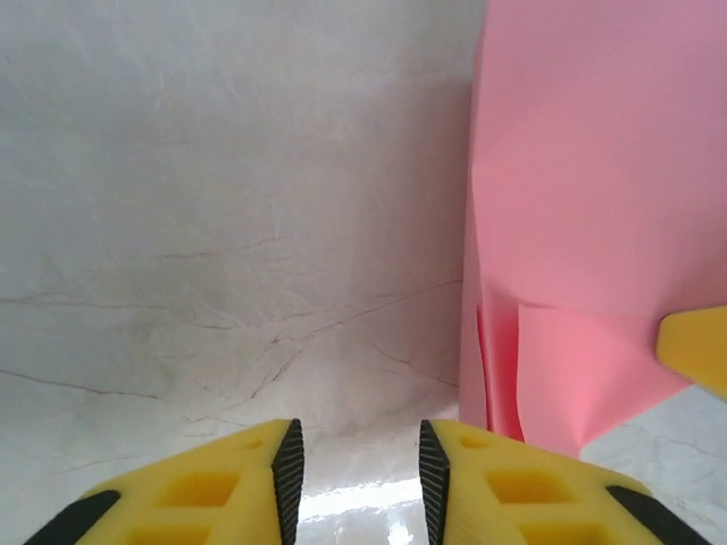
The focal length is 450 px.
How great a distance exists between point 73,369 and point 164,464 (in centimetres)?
7.3

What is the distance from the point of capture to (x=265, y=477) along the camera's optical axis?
68 millimetres

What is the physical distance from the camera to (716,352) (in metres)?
0.117

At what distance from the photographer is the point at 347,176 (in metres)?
0.156

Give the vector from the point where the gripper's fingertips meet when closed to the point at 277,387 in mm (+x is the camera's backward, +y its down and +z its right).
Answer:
(-53, 2, -27)

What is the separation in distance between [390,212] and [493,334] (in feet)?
0.184

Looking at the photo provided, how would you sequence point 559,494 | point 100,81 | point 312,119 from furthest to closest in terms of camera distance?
point 312,119 > point 100,81 > point 559,494

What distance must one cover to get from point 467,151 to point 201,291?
0.369 ft

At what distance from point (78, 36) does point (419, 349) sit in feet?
0.479

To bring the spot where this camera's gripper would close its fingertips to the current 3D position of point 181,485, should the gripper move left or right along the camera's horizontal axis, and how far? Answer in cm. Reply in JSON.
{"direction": "left", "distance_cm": 2.9}

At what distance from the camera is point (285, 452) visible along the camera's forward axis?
83mm

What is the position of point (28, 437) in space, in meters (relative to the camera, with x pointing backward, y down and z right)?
(-0.120, 0.045, -0.089)

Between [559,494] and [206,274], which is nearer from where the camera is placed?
[559,494]

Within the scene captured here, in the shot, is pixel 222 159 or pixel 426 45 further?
pixel 426 45

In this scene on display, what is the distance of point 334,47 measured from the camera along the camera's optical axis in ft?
0.511

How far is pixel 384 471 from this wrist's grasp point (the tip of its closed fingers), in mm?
75

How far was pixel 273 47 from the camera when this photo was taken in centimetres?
14.8

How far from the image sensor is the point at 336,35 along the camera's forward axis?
0.512 feet

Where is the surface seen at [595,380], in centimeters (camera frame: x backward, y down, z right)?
(-14.0, 3.4, 7.6)

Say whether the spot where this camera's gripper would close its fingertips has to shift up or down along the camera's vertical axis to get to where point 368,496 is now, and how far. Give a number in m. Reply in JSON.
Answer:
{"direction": "down", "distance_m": 0.043}

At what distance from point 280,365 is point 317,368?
0.042 feet

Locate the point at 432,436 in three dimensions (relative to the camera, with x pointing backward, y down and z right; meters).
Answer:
(-0.084, 0.031, 0.014)

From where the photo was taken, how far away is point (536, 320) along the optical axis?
0.453ft

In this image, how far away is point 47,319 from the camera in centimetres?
12.2

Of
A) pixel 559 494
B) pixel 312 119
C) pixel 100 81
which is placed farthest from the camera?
pixel 312 119

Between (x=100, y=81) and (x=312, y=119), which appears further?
(x=312, y=119)
